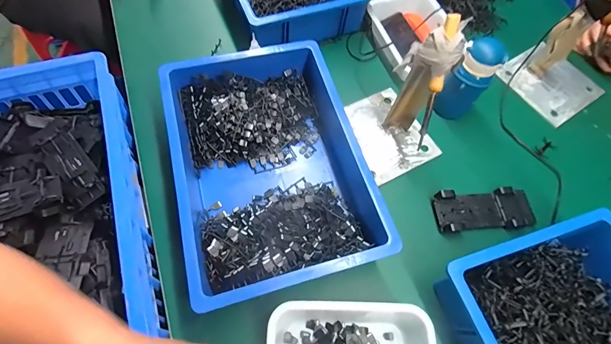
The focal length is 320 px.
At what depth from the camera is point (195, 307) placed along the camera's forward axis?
1.401ft

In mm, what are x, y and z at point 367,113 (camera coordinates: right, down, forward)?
(142, -133, 718)

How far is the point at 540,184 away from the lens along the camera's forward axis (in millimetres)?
661

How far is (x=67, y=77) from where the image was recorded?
662mm

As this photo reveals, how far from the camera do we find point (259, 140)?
0.621 metres

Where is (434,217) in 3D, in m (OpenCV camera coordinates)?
(0.252, 0.089, 0.615)

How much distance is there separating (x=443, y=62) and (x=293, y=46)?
0.973 feet

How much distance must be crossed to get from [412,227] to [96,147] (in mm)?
637

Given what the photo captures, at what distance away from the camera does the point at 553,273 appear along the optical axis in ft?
1.690

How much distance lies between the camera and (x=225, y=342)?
0.506 metres

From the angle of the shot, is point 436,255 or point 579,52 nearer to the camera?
point 436,255

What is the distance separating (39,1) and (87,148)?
918 millimetres

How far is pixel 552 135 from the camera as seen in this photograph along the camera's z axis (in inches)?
28.79

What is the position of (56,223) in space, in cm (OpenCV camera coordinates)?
(-44.3, 9.2, 56.2)

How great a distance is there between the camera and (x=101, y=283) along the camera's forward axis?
53.1cm

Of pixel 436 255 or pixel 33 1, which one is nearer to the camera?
pixel 436 255

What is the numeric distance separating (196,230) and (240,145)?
191 millimetres

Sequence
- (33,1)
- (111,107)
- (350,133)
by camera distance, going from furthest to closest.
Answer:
(33,1)
(111,107)
(350,133)

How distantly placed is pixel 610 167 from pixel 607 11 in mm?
328

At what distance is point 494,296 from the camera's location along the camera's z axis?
47.4cm

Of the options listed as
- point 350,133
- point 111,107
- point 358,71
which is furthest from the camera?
point 358,71

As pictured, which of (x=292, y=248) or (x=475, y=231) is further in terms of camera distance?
(x=475, y=231)

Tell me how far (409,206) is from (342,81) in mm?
399
